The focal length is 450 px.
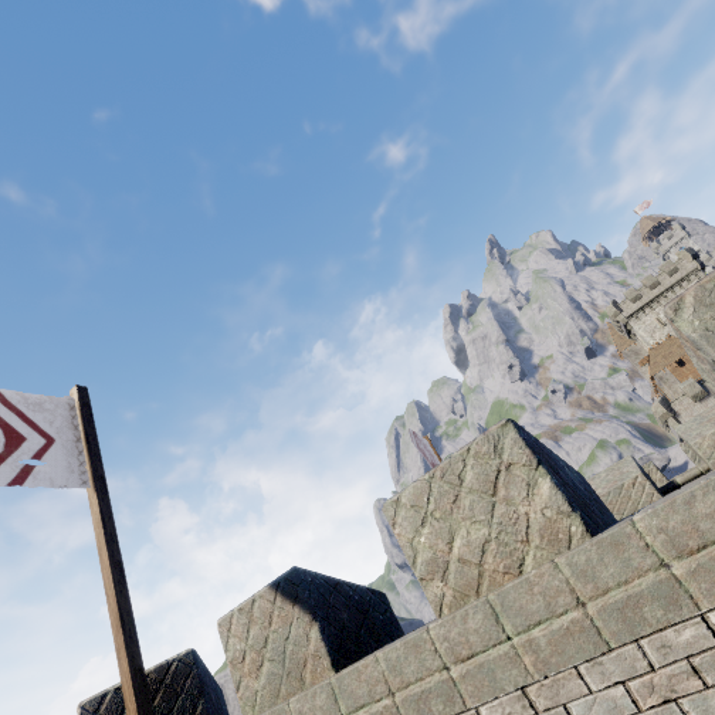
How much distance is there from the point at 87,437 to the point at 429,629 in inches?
201

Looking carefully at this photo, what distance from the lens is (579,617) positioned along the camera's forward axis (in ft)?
8.60

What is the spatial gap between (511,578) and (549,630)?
0.46m

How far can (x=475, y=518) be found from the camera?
3.37m

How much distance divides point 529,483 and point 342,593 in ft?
7.87

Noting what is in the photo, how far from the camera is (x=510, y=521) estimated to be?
3.23 meters

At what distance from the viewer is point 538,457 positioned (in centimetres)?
325

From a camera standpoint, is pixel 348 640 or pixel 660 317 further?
pixel 660 317

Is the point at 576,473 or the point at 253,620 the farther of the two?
the point at 253,620

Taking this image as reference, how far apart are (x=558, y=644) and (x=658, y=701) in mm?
527

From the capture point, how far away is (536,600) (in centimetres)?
277

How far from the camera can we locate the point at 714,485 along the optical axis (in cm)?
242

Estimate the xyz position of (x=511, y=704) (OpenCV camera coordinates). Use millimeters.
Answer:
(973, 2207, 2726)

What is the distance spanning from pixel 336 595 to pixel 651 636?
2.82 m

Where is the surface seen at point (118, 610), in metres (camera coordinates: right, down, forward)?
(-2.66, 2.83, 4.81)

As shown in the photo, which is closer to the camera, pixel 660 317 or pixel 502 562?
pixel 502 562

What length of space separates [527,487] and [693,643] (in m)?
1.20

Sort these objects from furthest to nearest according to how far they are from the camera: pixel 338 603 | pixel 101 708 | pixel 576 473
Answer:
pixel 101 708 > pixel 338 603 > pixel 576 473

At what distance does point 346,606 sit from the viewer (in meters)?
4.38

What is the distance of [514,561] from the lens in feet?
10.3

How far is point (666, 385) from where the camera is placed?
56079 millimetres

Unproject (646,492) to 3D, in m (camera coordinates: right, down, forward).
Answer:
(6.61, 3.16, 10.27)

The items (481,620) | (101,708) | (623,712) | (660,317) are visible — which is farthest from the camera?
(660,317)
